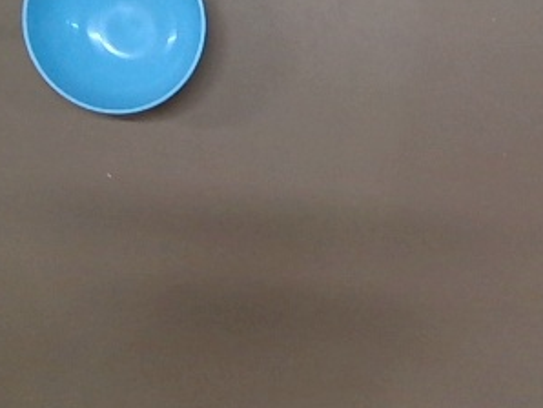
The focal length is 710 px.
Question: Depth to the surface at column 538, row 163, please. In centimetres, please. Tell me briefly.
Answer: Its depth is about 58.8 centimeters.

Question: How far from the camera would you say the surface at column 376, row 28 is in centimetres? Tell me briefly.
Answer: Looks like 57.2 centimeters.

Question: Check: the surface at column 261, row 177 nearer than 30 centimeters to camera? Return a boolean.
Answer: false

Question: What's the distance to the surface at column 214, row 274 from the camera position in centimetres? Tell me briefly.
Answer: Approximately 61.8 centimeters.

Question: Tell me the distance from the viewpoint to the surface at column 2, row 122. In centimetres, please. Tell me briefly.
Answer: I'd estimate 60.0 centimeters.

